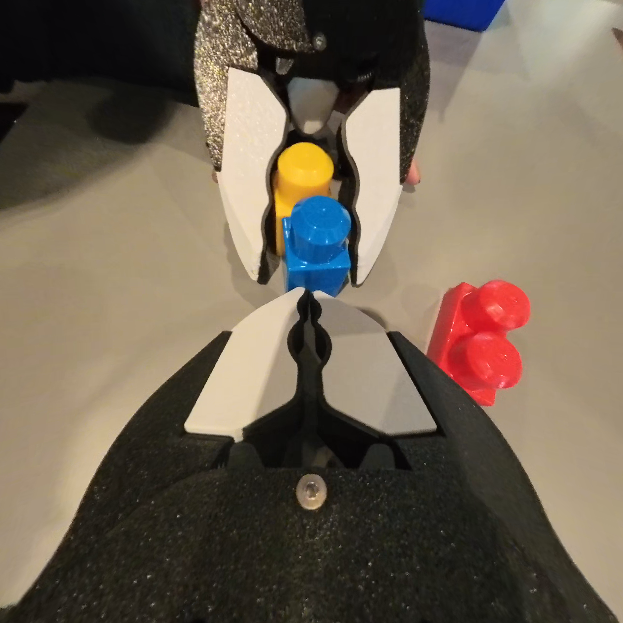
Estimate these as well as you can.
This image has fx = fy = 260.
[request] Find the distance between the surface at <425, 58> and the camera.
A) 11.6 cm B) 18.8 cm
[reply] A) 11.6 cm
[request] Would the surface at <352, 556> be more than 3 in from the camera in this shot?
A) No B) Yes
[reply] A) No
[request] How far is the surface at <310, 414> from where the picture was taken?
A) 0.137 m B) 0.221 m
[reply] A) 0.137 m
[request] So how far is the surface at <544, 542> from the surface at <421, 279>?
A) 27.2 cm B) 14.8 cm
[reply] B) 14.8 cm
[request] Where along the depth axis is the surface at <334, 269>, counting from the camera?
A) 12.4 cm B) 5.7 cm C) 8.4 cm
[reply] A) 12.4 cm
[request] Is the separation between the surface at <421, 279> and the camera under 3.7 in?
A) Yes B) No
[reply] B) No
